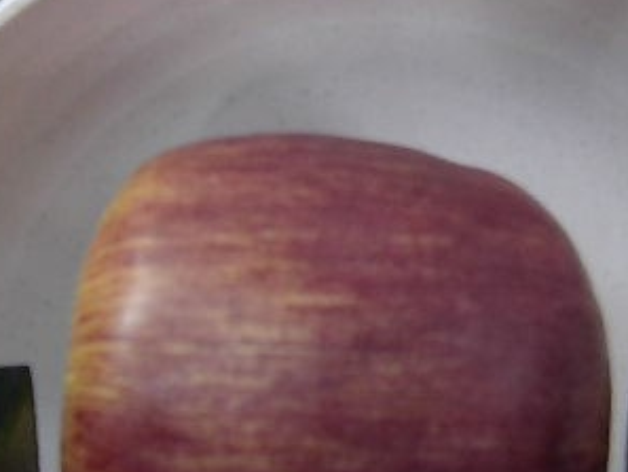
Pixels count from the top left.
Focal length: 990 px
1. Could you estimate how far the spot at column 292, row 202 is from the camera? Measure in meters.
0.121
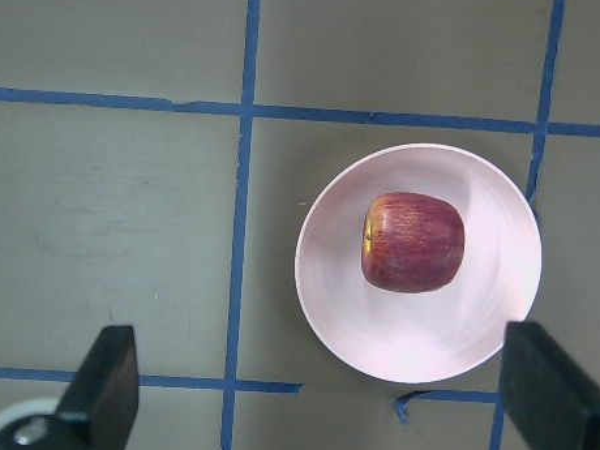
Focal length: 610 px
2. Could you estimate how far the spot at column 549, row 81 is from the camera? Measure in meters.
0.489
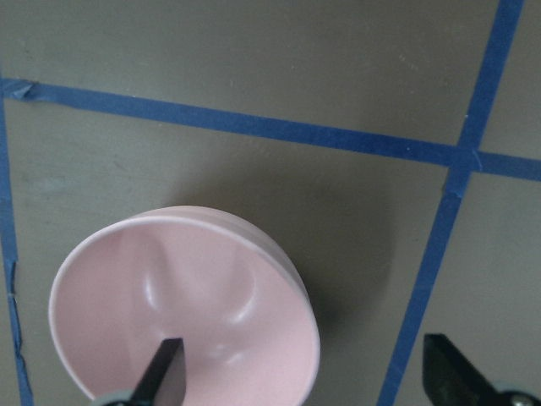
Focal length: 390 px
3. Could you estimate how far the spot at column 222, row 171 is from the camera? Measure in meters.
0.196
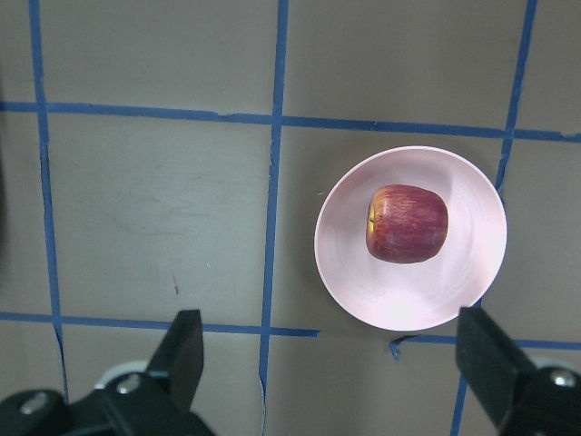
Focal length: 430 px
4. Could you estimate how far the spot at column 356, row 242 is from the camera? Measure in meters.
0.454
